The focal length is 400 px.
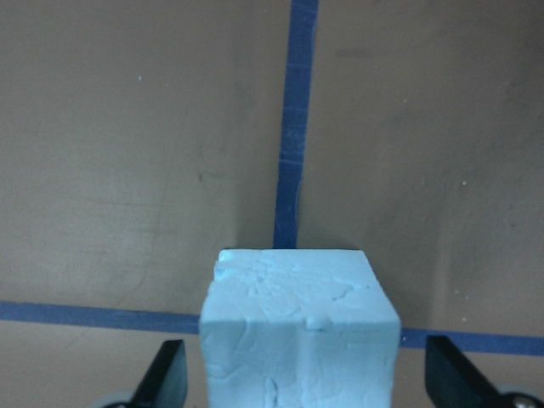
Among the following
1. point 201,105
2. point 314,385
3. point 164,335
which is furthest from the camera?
point 164,335

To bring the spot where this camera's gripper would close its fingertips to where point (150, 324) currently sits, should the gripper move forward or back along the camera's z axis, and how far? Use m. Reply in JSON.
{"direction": "forward", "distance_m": 0.026}

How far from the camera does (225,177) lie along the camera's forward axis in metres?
0.17

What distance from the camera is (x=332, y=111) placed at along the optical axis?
16.2cm

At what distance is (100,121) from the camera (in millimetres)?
163

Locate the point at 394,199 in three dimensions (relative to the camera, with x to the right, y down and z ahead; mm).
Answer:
(52, -2, 170)

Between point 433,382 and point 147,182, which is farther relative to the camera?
point 147,182

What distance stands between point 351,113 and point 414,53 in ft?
0.11

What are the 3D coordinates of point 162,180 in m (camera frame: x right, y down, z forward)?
(-0.047, -0.010, 0.169)

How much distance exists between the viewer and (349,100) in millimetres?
160

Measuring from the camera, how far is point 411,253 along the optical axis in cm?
17.7

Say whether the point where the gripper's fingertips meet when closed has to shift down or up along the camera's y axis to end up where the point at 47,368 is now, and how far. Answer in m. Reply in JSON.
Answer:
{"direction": "down", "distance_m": 0.023}

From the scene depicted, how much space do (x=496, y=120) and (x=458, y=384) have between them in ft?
0.35

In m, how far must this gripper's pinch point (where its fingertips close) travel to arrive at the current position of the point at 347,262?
0.04

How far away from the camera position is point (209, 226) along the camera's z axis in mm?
174

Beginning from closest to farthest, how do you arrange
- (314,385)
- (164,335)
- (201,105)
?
(314,385), (201,105), (164,335)

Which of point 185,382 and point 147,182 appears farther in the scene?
point 147,182

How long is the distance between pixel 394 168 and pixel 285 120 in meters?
0.05

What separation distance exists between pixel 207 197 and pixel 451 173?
104 millimetres

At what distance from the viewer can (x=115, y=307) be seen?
0.604 ft

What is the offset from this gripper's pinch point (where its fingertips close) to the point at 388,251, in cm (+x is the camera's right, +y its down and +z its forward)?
(3.9, -3.7, 1.6)

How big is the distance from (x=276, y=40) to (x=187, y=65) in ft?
0.12

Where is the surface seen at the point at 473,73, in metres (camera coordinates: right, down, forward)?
(0.080, -0.052, 0.158)

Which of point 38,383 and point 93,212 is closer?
point 93,212

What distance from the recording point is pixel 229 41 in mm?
155

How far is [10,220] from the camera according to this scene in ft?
0.57

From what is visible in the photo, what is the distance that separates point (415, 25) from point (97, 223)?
0.509ft
